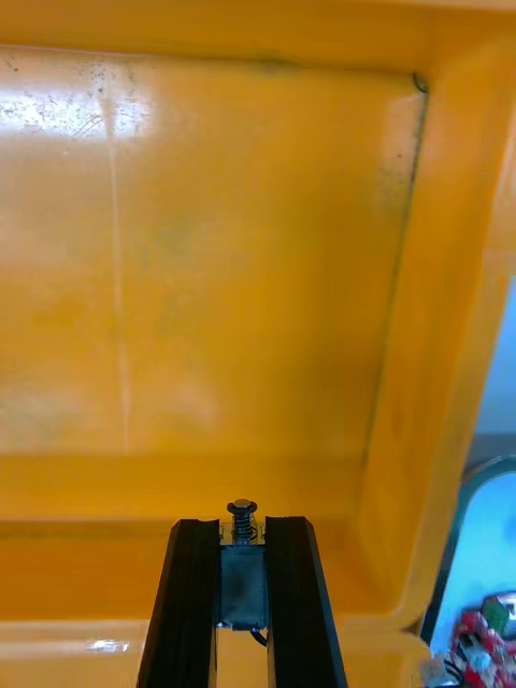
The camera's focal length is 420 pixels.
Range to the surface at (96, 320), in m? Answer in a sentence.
Its depth is about 0.233 m.
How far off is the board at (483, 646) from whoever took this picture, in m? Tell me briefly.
0.321 m, roughly.
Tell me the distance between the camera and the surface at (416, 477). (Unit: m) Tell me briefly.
Maybe 0.211 m.
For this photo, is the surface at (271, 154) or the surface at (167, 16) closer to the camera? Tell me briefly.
The surface at (167, 16), by the look of it.
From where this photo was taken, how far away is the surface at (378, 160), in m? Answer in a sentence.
The surface at (378, 160) sits about 0.213 m away.
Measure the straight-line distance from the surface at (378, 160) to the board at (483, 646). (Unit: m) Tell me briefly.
approx 0.363 m
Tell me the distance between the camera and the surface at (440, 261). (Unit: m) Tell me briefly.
Close to 0.194 m.
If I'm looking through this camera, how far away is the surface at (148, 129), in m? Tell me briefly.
About 0.203 m.
